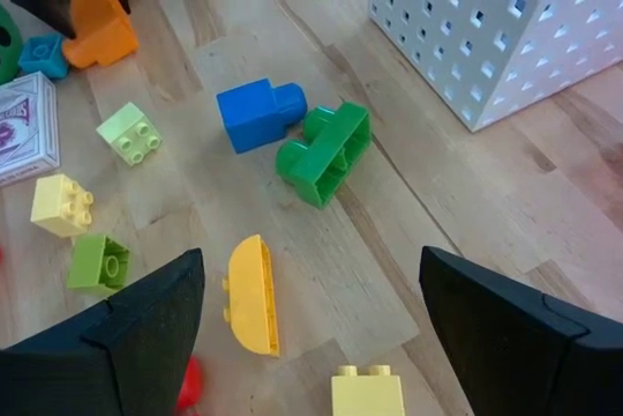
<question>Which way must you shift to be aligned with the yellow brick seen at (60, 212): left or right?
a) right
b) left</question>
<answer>b)</answer>
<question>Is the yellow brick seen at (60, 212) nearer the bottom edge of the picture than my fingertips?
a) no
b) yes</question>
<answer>a)</answer>
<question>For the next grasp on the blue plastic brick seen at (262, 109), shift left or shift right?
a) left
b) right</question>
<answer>a)</answer>
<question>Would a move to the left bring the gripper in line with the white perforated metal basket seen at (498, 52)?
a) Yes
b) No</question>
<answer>b)</answer>
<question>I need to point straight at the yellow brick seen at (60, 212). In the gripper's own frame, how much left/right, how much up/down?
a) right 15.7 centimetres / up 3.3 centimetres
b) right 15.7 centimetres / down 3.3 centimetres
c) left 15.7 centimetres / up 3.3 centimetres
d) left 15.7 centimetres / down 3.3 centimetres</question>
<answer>d)</answer>
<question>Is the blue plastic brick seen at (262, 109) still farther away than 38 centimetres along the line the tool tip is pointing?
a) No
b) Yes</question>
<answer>a)</answer>
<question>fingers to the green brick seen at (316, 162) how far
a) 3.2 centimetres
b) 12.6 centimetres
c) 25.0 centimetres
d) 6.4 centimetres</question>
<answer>b)</answer>
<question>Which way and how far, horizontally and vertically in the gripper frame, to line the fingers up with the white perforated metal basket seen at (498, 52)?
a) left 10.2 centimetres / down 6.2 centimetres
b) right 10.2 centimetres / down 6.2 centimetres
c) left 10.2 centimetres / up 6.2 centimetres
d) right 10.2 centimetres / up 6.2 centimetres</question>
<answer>d)</answer>
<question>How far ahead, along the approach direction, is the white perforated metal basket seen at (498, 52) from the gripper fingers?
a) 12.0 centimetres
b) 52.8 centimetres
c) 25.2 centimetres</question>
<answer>a)</answer>
